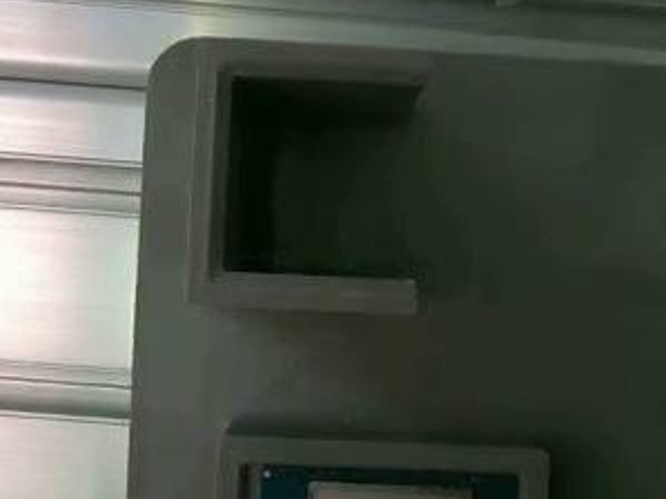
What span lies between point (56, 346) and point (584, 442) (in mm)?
102

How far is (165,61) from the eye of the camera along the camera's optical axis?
164 mm

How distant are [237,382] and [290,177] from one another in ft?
0.128

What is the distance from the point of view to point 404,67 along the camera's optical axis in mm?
129

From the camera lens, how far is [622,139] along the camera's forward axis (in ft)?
0.540

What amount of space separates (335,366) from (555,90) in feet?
0.216

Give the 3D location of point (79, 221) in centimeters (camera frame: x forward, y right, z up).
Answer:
(16.9, -4.9, 0.5)

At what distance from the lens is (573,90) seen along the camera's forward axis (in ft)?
0.539

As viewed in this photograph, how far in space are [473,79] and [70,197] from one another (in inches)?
3.15

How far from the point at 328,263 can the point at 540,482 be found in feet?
0.177

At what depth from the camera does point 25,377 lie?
0.556ft

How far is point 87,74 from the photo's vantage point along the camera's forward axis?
170 millimetres

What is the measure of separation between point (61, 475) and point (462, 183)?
0.095 m

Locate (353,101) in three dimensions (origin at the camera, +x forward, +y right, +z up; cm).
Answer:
(14.5, 0.3, 2.4)

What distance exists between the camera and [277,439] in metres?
0.155

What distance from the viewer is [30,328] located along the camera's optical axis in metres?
0.169

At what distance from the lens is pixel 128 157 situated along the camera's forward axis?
0.170 m

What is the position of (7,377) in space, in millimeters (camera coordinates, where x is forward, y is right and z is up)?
(169, -63, -25)
